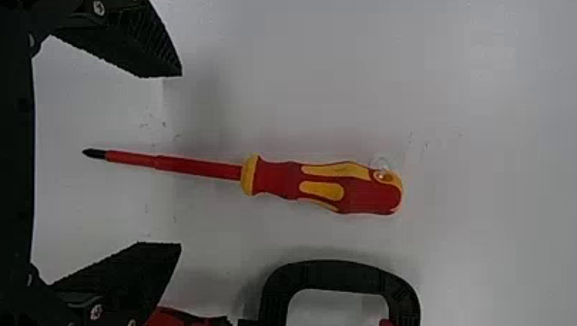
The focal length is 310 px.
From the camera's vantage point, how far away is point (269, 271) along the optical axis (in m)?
0.219

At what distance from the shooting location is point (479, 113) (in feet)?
0.702

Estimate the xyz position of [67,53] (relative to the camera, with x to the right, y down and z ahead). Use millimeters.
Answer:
(-133, -66, 185)

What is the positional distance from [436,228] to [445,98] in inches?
3.70

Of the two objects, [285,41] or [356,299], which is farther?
[356,299]

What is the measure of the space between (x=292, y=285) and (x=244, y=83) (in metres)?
0.137

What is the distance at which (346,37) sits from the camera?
0.650ft

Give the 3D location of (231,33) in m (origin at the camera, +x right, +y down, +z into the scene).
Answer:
(-0.035, -0.081, 0.192)

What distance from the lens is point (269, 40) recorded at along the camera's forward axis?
194 millimetres

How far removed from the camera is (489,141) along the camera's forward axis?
8.58 inches

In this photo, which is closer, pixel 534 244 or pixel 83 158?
pixel 83 158

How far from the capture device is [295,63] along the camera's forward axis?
0.650 ft

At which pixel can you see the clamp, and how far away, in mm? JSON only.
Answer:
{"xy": [341, 269], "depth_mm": 211}

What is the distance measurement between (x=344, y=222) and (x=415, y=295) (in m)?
0.070

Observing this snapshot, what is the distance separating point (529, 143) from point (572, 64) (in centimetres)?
6.1

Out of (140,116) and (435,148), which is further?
(435,148)

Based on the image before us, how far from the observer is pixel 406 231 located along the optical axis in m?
0.224

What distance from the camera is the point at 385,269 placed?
22.7cm
